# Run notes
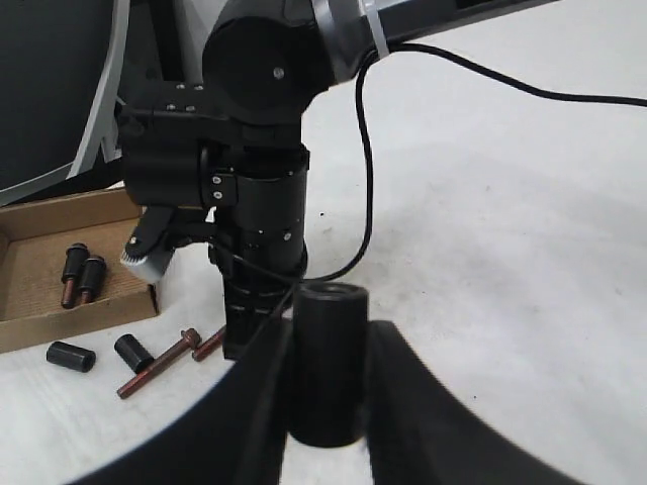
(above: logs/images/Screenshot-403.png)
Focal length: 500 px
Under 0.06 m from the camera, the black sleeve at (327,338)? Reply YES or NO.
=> NO
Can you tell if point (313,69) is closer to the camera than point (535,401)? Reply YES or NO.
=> YES
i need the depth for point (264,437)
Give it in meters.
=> 0.074 m
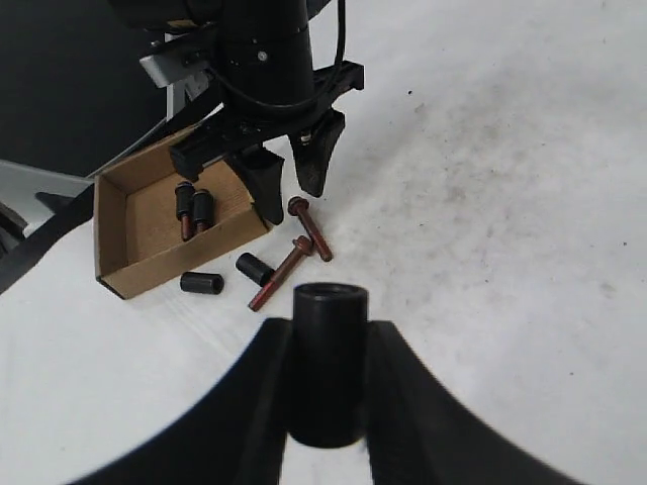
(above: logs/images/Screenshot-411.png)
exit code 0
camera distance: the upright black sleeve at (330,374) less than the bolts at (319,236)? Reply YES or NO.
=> YES
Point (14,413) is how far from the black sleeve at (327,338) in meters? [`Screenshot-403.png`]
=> 0.380 m
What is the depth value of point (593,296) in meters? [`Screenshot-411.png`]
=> 0.326 m
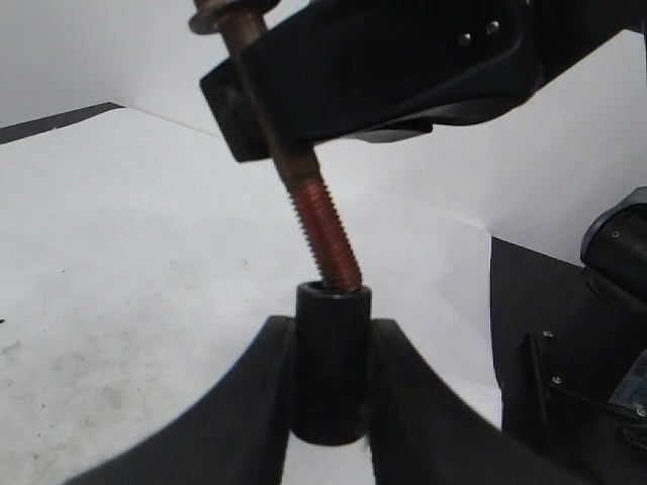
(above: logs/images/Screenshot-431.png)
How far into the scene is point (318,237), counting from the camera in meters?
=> 0.109 m
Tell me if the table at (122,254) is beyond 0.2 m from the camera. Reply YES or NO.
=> YES
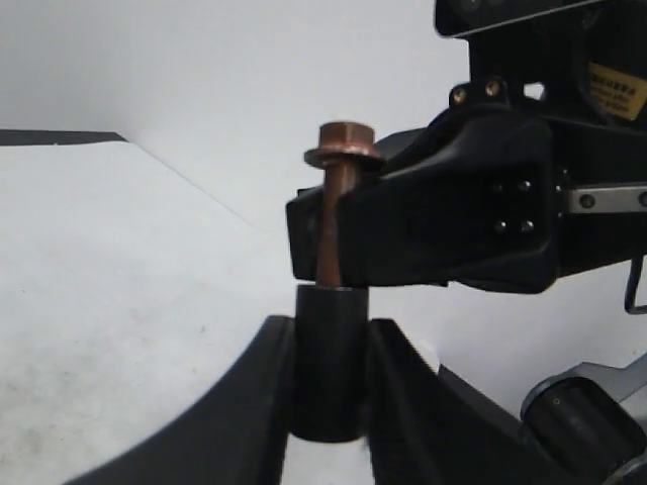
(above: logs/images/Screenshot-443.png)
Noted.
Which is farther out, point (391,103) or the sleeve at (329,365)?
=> Point (391,103)
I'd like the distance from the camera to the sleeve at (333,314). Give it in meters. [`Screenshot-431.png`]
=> 0.108 m
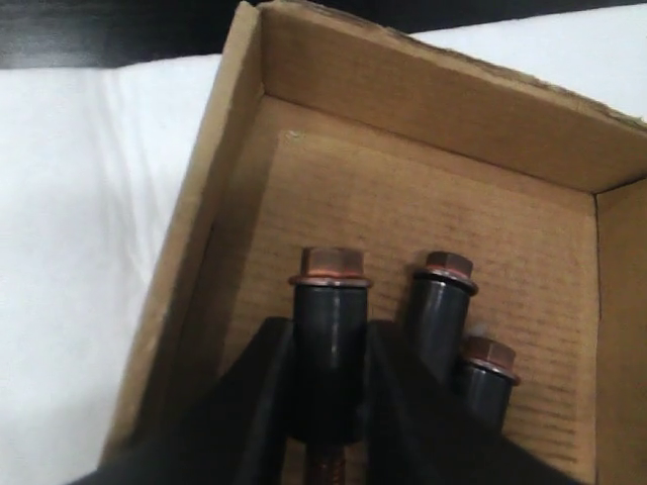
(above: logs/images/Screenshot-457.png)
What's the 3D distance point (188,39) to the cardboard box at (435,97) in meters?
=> 0.087 m
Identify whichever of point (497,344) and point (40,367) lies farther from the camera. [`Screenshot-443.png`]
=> Point (497,344)
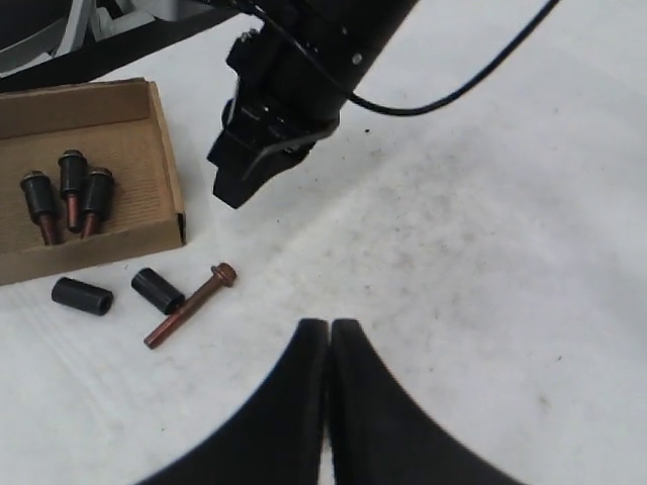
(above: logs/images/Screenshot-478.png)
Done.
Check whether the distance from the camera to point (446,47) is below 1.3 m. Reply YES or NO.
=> YES
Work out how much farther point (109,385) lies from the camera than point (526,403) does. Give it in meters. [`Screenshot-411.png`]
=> 0.106 m
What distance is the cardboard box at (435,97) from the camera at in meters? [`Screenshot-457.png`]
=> 0.161 m
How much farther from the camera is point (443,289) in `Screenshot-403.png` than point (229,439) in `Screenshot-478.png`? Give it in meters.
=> 0.410 m
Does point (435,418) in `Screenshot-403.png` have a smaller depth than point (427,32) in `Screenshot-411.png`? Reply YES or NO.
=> YES
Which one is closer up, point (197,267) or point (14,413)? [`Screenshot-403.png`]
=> Point (14,413)
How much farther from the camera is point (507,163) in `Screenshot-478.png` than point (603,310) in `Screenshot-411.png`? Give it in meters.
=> 0.141 m
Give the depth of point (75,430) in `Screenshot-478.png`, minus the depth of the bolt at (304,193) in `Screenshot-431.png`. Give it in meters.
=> 0.184 m
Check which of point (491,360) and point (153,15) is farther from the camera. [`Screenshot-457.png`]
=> Point (153,15)
